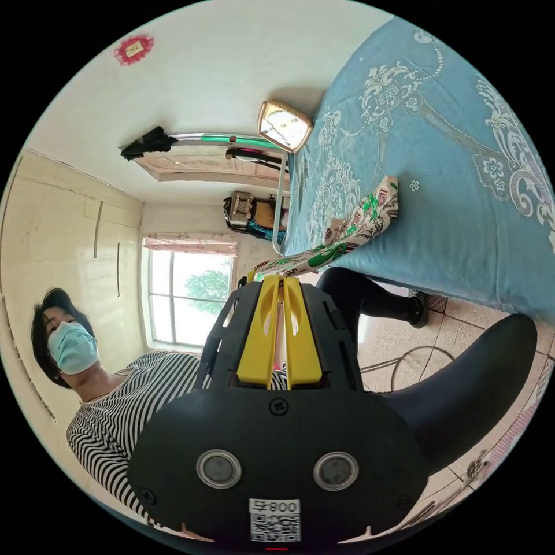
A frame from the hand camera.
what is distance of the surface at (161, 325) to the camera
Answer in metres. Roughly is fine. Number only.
3.9
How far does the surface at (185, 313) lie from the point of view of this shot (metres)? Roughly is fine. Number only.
4.0
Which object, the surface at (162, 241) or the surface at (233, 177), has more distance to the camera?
surface at (162, 241)
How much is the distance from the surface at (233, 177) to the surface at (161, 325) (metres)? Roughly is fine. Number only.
4.4
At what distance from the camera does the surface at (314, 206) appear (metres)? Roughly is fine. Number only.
0.9
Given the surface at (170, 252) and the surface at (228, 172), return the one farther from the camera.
surface at (170, 252)
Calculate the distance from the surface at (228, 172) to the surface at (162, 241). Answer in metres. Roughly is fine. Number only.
2.5
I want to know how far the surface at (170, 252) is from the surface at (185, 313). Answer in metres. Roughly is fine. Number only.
1.7
